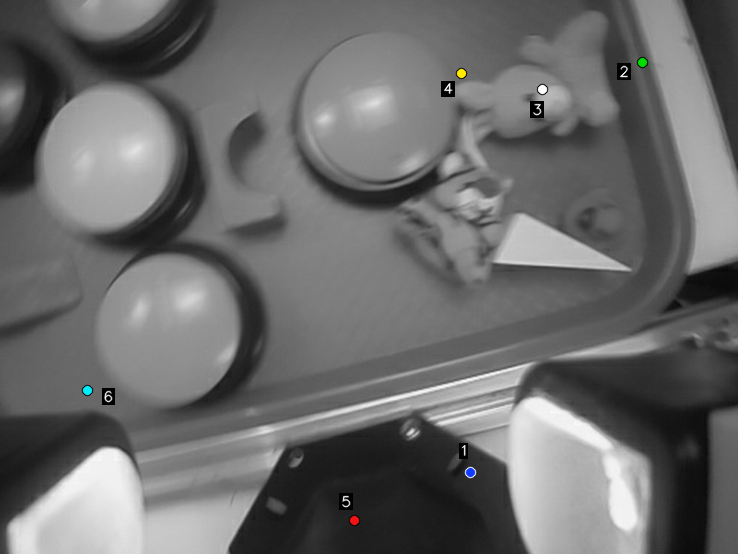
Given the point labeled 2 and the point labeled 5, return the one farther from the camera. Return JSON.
{"result": "point labeled 2"}
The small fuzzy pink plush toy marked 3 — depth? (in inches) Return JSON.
{"result_in": 9.1}
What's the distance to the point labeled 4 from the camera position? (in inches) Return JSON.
{"result_in": 10.4}
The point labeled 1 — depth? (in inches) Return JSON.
{"result_in": 9.6}
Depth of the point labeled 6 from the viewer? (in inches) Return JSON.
{"result_in": 10.2}
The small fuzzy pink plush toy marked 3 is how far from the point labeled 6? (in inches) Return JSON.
{"result_in": 11.2}
